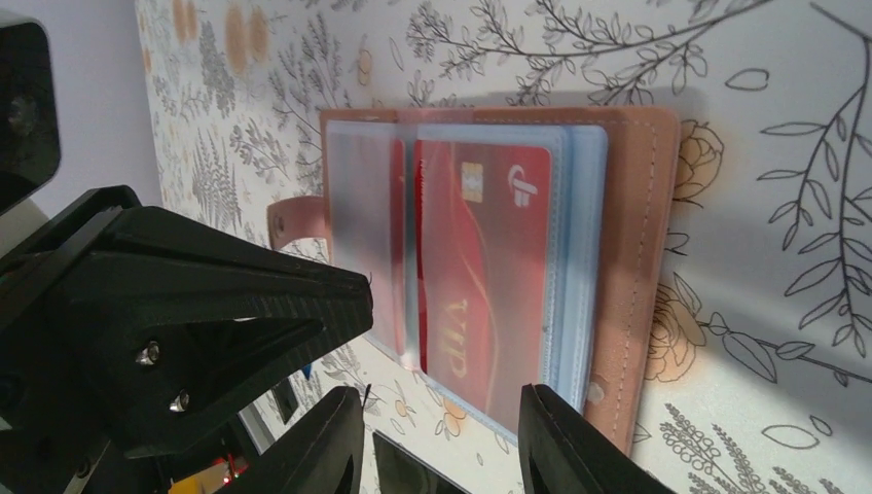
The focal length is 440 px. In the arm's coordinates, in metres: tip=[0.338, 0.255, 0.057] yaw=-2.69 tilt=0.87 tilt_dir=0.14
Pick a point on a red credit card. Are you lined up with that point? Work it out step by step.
Red credit card: at (485, 180)
Going straight down, the gripper lands at: (550, 358)
Gap right in the picture ≈ -0.020 m
Gap up in the picture ≈ 0.048 m
Picture right, in the arm's axes = (cos(yaw), sin(yaw)) = (cos(-2.69), sin(-2.69)) = (-0.900, -0.436)
Picture up, in the arm's axes = (-sin(yaw), cos(yaw)) = (0.436, -0.900)
Move = gap right · picture right + gap up · picture up = -0.020 · (-0.900, -0.436) + 0.048 · (0.436, -0.900) = (0.039, -0.034) m
New position = tip + move = (0.338, 0.255) + (0.039, -0.034) = (0.377, 0.221) m
Length of the move = √(0.039² + (-0.034)²) = 0.052 m
Lined up (within 0.02 m)? 0.052 ≥ 0.02, so no
